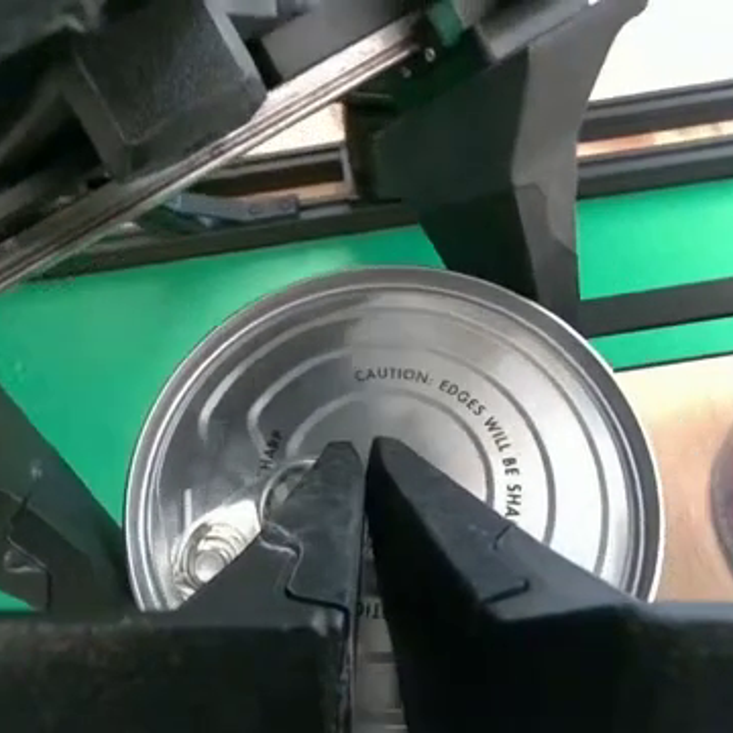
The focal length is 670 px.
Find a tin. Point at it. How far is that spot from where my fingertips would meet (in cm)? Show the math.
Where the fingertips would meet: at (383, 480), depth ≈ 10.9 cm
Tin: at (404, 353), depth ≈ 11.7 cm
Ahead = object depth - fingertip depth = 11.7 - 10.9 = 0.8 cm
Right of the fingertips ≈ 0.5 cm
Down from the fingertips ≈ -2.1 cm
Total distance = √(ahead² + right² + down²) = √(0.8² + 0.5² + (-2.1)²) = 2.3 cm
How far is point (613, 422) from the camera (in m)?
0.11
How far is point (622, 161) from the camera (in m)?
0.41
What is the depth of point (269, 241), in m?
0.44
